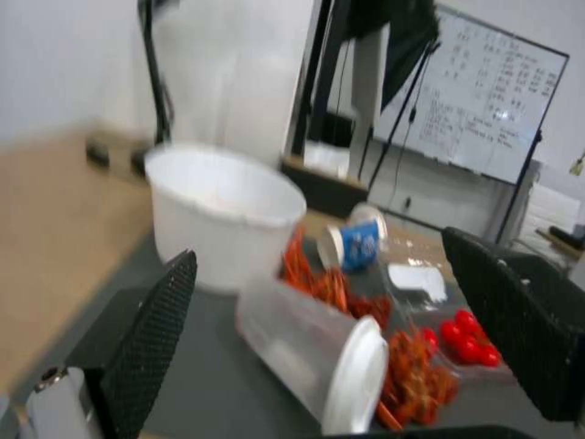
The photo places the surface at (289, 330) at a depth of 27.6 centimetres.
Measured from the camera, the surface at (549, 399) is 7.4 centimetres away.
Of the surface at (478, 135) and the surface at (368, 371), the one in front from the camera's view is the surface at (368, 371).
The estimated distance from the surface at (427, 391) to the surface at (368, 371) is 9.9 centimetres.
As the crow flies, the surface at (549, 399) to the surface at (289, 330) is 21.7 centimetres.
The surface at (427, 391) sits 29.8 centimetres from the camera.
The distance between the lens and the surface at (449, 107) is 254.1 centimetres.
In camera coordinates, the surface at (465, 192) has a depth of 291.1 centimetres.
